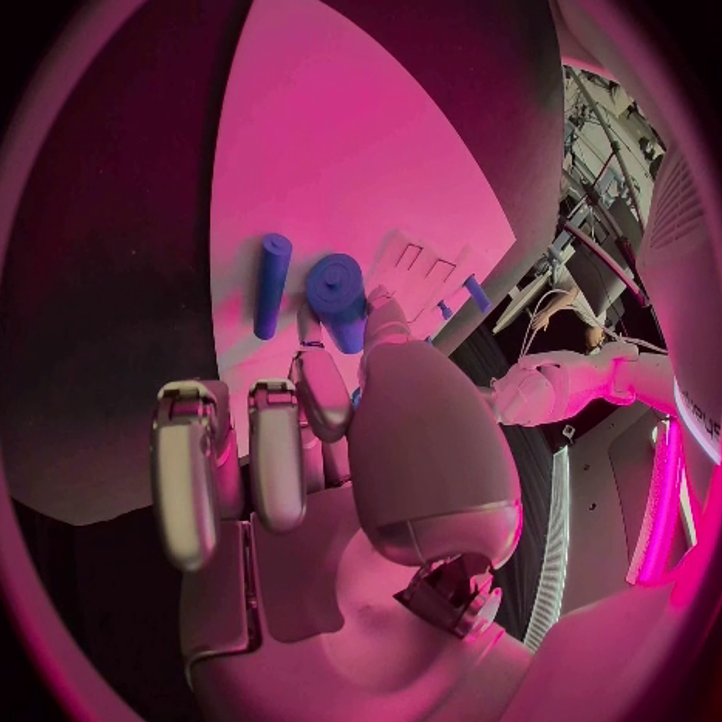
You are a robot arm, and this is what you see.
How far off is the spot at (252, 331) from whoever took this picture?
4.8 in

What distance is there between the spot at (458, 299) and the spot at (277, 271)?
11.4 in

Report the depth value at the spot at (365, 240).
4.8 in

